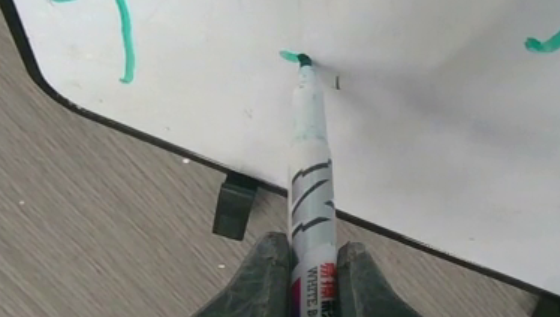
> I want the one farther from the camera, the marker near (x=309, y=162) or the whiteboard near (x=539, y=168).
the whiteboard
> From the spot at pixel (x=222, y=156), how far is the spot at pixel (x=475, y=186)? Round it.
about 4 in
> I'm trying to tell which is farther from the camera, the spot at pixel (x=333, y=115) or the spot at pixel (x=482, y=293).
the spot at pixel (x=482, y=293)
